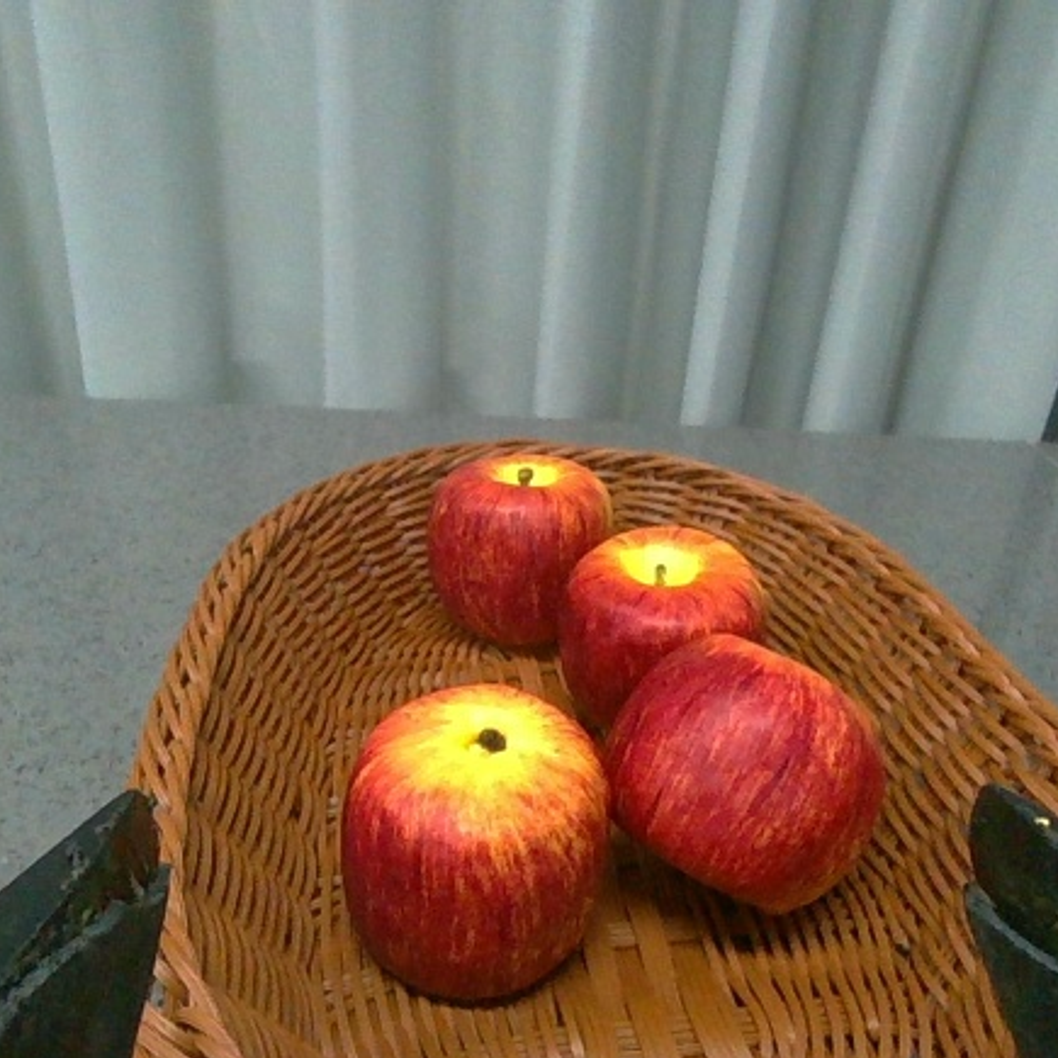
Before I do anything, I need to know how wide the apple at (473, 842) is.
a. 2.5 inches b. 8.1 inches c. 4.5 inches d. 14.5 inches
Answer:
a. 2.5 inches
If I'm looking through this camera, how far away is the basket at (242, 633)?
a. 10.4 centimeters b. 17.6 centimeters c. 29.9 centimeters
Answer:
c. 29.9 centimeters
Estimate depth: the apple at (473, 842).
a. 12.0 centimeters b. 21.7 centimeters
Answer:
b. 21.7 centimeters
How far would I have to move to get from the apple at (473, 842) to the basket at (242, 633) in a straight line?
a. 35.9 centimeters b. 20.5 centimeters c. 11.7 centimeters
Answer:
c. 11.7 centimeters
